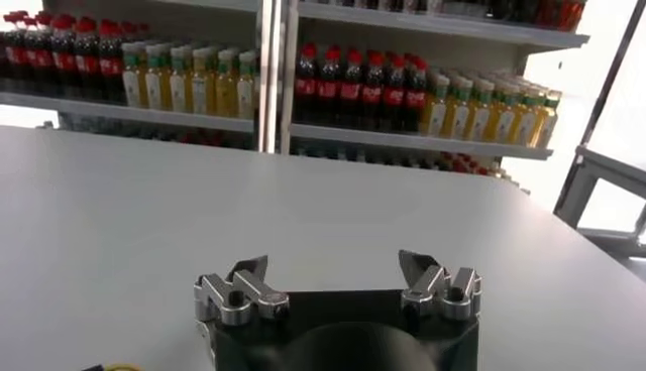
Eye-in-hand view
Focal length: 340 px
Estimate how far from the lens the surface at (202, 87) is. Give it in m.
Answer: 1.04
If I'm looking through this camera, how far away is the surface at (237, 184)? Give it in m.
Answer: 0.44
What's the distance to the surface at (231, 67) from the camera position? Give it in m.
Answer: 1.04
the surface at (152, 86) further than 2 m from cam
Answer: no
